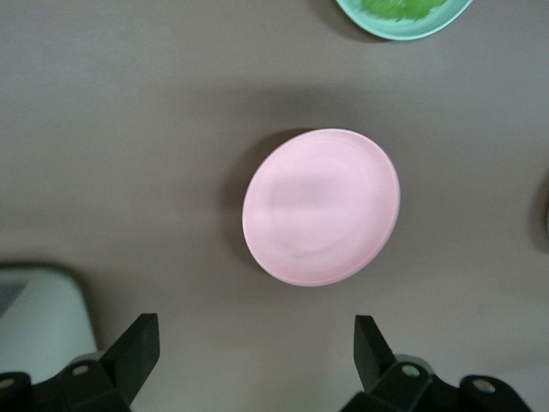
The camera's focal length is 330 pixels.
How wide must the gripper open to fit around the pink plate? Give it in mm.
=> Measured across, the pink plate comes to 200 mm.
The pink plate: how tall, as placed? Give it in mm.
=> The pink plate stands 23 mm high.
